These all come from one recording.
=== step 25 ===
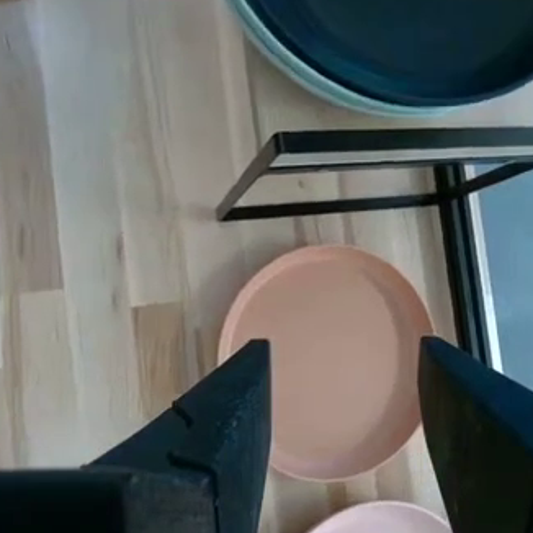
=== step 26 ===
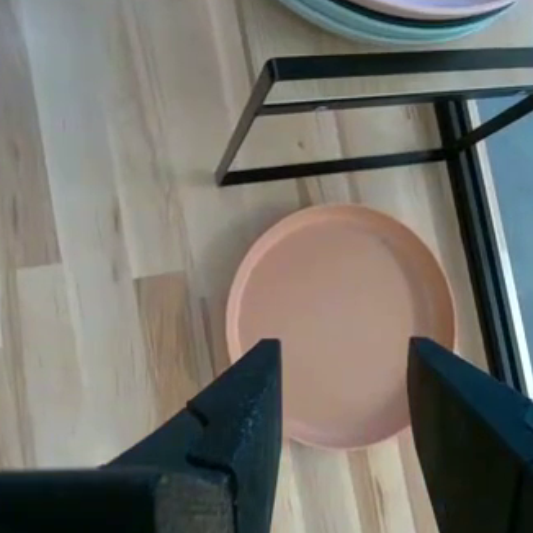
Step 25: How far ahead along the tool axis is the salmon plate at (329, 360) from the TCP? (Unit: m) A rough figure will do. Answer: around 0.29 m
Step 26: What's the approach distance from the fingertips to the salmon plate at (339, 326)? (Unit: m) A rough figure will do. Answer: around 0.28 m
